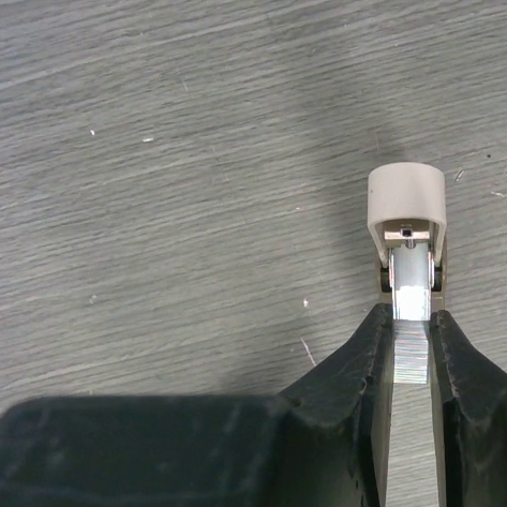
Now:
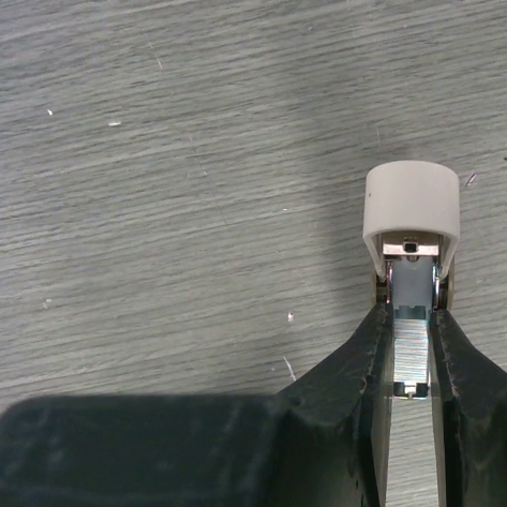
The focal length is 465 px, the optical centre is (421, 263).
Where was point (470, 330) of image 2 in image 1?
[464, 309]
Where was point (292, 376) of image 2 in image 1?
[309, 356]
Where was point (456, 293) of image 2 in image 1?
[450, 276]
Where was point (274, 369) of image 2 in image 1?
[293, 350]
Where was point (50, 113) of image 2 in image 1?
[93, 133]
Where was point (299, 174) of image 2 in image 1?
[309, 176]
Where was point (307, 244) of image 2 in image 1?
[318, 238]
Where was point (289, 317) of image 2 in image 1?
[305, 303]
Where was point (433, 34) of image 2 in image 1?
[421, 51]
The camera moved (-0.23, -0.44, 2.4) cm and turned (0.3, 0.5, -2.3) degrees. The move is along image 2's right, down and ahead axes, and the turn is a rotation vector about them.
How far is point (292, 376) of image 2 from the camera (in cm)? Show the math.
In image 1: (309, 356)
Lens distortion: small
Corrected for the turn = (309, 356) rotated by (-0.3, -0.5, 2.3) degrees = (301, 354)
Shift in y = 354 - 376 = -22 px
Pixels from centre = 354 - 263 = 91 px
Depth = (focal length × move down - pixels from centre × move ahead) / shift = (465 × (-0.44) - 91 × 2.4) / (-22) = (-204.6 - 218.4) / (-22) = -423 / (-22) = 19.2 cm
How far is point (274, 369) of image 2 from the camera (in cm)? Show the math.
In image 1: (293, 350)
Lens distortion: small
Corrected for the turn = (293, 350) rotated by (-0.3, -0.5, 2.3) degrees = (285, 347)
Shift in y = 347 - 369 = -22 px
Pixels from centre = 347 - 263 = 84 px
Depth = (focal length × move down - pixels from centre × move ahead) / shift = (465 × (-0.44) - 84 × 2.4) / (-22) = (-204.6 - 201.6) / (-22) = -406.2 / (-22) = 18.5 cm
